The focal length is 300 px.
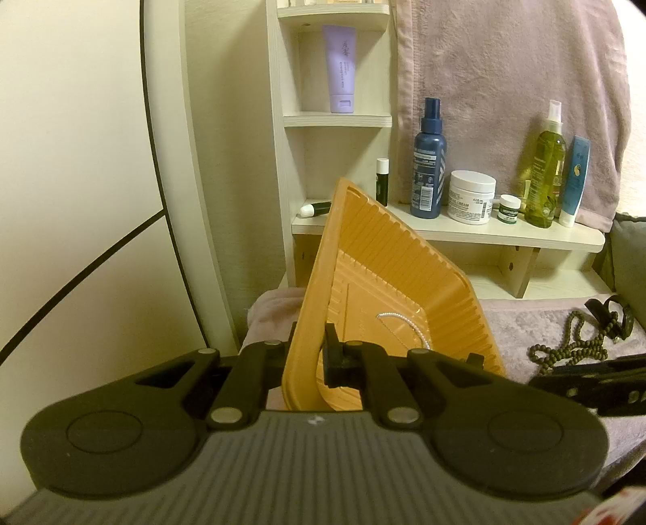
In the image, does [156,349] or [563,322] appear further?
[156,349]

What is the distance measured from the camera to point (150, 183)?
0.384 meters

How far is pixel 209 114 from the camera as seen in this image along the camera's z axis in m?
0.385

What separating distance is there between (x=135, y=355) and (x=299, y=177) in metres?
0.341

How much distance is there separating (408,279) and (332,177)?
179mm

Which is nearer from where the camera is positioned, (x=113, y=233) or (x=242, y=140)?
(x=113, y=233)

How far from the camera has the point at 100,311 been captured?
296mm

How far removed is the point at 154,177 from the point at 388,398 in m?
0.443

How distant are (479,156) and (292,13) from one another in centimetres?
29.3

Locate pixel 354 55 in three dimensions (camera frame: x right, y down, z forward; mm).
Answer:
(44, -232, 288)

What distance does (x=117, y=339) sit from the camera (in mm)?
325

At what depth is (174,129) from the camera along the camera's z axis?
1.207 feet

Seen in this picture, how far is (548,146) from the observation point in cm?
28.8

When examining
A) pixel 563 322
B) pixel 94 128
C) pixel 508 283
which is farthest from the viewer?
pixel 508 283

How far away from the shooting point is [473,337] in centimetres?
26.9

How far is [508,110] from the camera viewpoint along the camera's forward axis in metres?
0.306

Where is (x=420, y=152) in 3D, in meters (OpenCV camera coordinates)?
(0.123, -0.123, 0.327)

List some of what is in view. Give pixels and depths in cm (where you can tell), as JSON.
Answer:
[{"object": "orange tray", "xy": [404, 275], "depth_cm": 34.0}, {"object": "green bottle", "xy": [545, 178], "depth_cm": 30.4}, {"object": "blue spray bottle", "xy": [428, 162], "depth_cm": 32.5}, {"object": "silver chain", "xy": [411, 323]}, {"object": "black strap", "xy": [609, 319]}, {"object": "white jar", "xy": [470, 198], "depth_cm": 32.9}]
